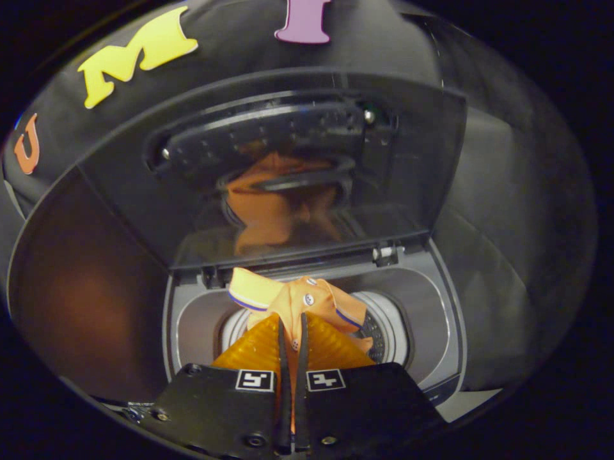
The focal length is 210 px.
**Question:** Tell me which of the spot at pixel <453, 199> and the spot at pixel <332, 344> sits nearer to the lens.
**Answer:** The spot at pixel <332, 344>.

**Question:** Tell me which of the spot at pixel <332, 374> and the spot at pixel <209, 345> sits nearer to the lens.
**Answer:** The spot at pixel <332, 374>.

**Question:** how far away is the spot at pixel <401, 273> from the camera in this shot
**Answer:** 8 inches.

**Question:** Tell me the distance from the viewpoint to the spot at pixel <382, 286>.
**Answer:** 9 inches.

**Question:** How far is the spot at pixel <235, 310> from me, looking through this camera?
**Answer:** 9 inches.

